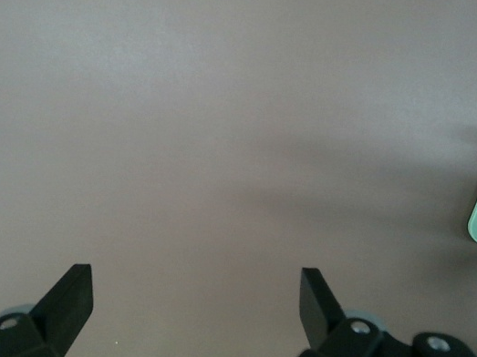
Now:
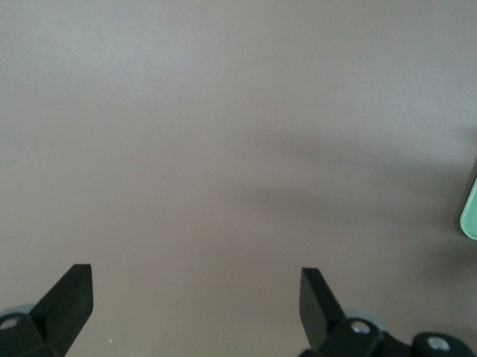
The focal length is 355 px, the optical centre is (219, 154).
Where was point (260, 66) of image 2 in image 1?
[267, 71]
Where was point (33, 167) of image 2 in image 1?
[42, 169]
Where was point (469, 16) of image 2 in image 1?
[476, 21]
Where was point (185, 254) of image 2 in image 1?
[191, 257]
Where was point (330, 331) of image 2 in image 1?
on the gripper
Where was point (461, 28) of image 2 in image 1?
[468, 32]
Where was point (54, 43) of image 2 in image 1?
[63, 47]
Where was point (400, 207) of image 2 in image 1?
[407, 211]
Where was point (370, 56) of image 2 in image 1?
[377, 60]
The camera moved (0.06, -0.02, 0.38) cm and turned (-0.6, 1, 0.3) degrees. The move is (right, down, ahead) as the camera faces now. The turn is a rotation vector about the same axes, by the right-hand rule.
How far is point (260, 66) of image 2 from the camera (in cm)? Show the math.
Same point in image 1: (267, 71)
Lens distortion: small
Without the rotation = (267, 71) rotated by (0.6, -1, -0.3) degrees = (260, 67)
Parallax in y = 67 - 66 = 1 px, too small to triangulate
Depth by eye ≈ 58.1 cm
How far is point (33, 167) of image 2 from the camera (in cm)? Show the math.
Same point in image 1: (42, 169)
Lens distortion: small
Without the rotation = (42, 169) rotated by (0.6, -1, -0.3) degrees = (34, 166)
Parallax in x = 34 - 33 = 1 px, too small to triangulate
Depth by eye ≈ 61.8 cm
